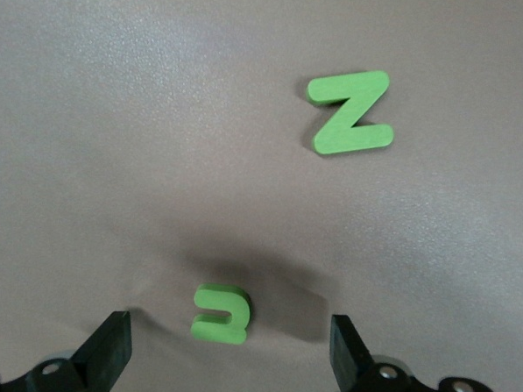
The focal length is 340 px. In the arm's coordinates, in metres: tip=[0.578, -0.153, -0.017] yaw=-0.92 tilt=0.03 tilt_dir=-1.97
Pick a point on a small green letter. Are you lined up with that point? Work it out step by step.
Small green letter: at (239, 313)
Going straight down, the gripper lands at: (231, 330)
Error right in the picture ≈ 0.005 m
Error up in the picture ≈ 0.016 m
Picture right, in the arm's axes = (cos(yaw), sin(yaw)) = (cos(-0.92), sin(-0.92)) = (0.606, -0.796)
Picture up, in the arm's axes = (-sin(yaw), cos(yaw)) = (0.796, 0.606)
Move = error right × picture right + error up × picture up = 0.005 × (0.606, -0.796) + 0.016 × (0.796, 0.606) = (0.016, 0.006) m
Goal = tip + move = (0.578, -0.153) + (0.016, 0.006) = (0.594, -0.147) m
Length of the move = √(0.016² + 0.006²) = 0.017 m
Lined up (within 0.02 m)? 0.017 < 0.02, so yes
